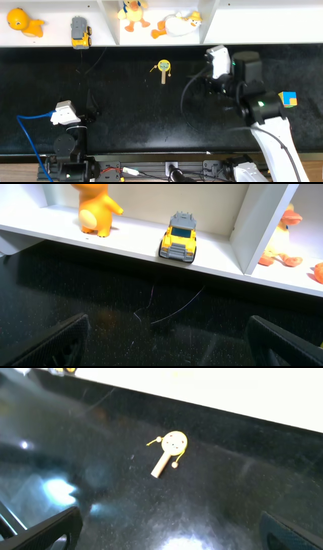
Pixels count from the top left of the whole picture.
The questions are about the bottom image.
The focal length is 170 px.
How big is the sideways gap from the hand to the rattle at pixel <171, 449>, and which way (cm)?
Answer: right by 1.6 cm
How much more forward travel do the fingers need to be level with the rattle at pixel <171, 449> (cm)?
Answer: 22.1 cm
